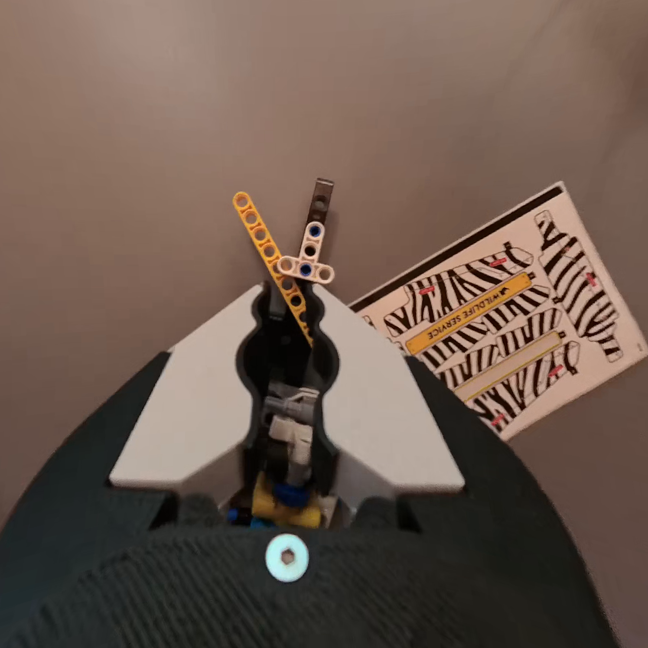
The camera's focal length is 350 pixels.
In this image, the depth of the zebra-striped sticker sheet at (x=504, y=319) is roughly 7.7 in.
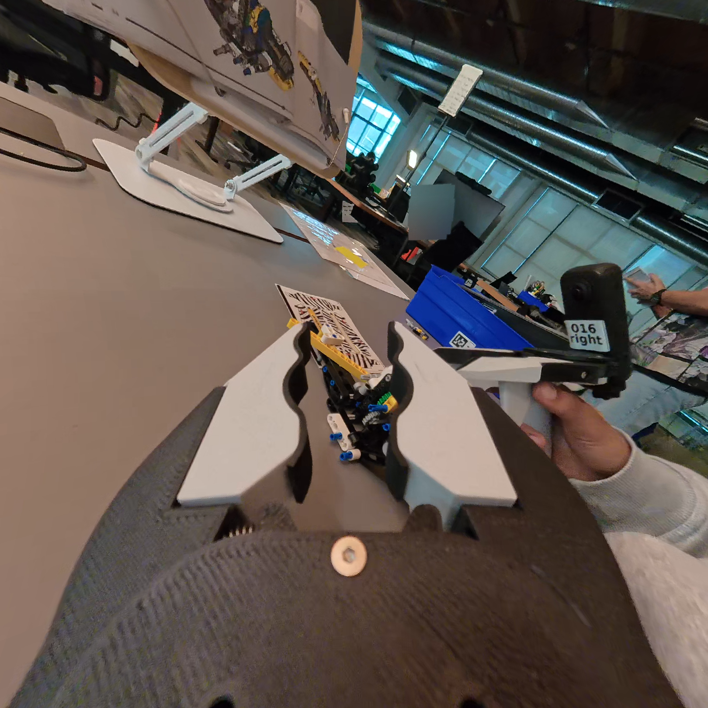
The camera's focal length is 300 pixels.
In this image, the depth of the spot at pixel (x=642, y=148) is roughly 138.3 in.
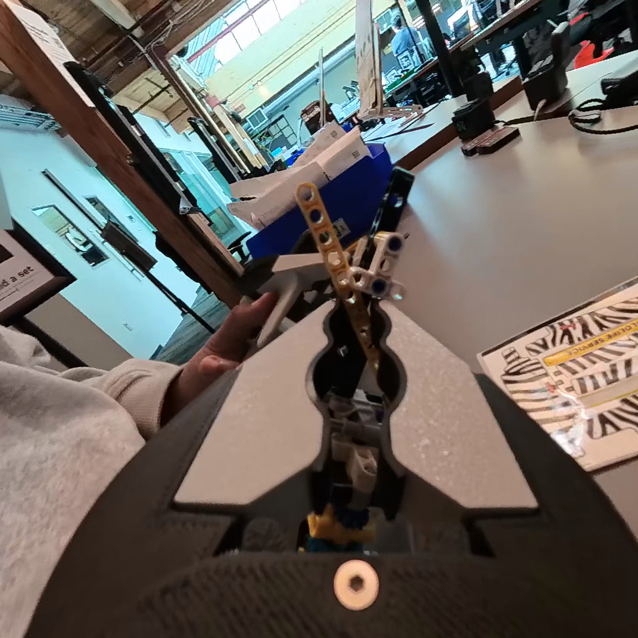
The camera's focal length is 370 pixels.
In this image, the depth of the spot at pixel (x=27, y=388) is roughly 10.7 in.
